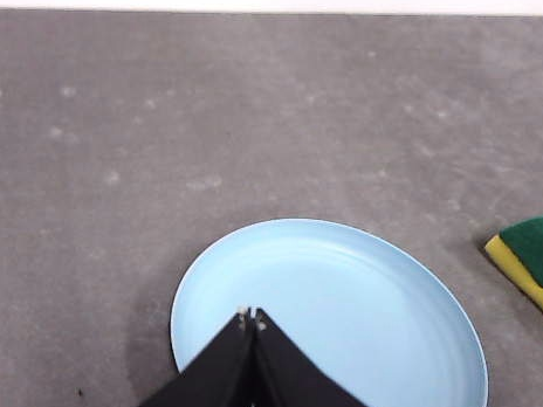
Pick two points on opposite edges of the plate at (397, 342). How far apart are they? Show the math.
True size ≈ 20.5 cm
Edge pixels: (183, 277), (482, 354)
Size in pixels = √((482 − 183)² + (354 − 277)²) = 309 px
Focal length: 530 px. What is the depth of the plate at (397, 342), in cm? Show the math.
Depth = focal length × true size / size in pixels = 530 × 20.5 / 309 = 35.2 cm
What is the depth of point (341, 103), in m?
0.620
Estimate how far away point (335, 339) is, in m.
0.364
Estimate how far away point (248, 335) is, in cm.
11.3
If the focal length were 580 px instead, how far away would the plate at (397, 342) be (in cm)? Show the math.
Depth = focal length × true size / size in pixels = 580 × 20.5 / 309 = 38.5 cm
